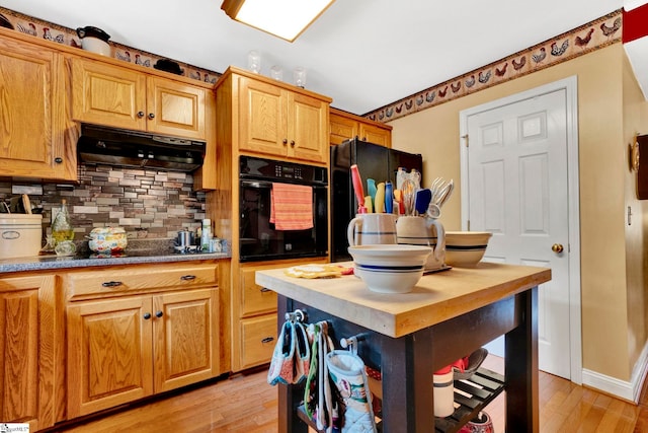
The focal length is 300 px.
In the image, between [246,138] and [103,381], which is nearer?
[103,381]

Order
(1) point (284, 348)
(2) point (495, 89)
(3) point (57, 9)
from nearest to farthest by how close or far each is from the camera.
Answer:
(1) point (284, 348)
(3) point (57, 9)
(2) point (495, 89)

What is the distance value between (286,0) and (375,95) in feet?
5.93

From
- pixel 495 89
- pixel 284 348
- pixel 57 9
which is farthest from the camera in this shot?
pixel 495 89

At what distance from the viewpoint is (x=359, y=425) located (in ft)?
2.22

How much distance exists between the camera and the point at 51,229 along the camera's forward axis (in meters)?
1.96

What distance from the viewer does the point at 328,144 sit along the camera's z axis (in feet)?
8.47

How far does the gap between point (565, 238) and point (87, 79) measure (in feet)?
11.0

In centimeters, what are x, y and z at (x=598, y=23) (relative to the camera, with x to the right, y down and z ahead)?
(183, -128, 197)

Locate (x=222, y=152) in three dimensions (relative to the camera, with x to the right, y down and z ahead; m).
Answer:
(-0.76, -0.48, 2.23)

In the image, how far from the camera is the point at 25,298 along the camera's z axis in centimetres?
147

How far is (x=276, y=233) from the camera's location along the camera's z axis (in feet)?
7.43

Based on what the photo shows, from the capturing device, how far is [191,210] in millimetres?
2504

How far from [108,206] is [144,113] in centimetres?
73

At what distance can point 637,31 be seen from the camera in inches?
71.6

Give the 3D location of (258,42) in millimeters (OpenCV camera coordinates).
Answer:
(-480, -1279, 2180)

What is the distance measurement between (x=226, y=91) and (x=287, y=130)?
0.51m

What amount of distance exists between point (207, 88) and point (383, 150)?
1.57 m

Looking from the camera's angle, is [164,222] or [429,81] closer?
[164,222]

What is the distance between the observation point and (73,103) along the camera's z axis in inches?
72.3

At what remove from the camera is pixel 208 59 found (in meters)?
2.42

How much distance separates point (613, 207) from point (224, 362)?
108 inches

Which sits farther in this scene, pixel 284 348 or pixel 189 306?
pixel 189 306
